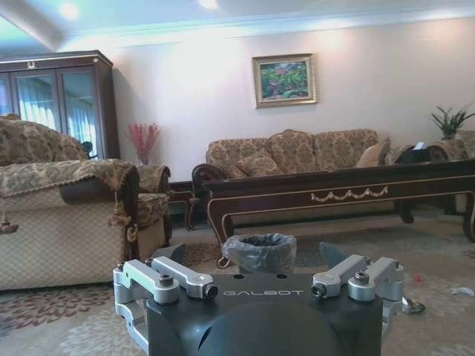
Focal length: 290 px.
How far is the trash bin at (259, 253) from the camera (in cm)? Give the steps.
Real size ≈ 29.5 cm
Endpoints: (222, 253), (295, 253)
Size in the image = 295 - 222 = 73 px
Distance from the camera = focal length × real size / size in the image = 290 × 29.5 / 73 = 117.2 cm
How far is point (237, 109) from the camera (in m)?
3.883
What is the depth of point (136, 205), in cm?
165.9
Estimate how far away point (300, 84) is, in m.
3.879
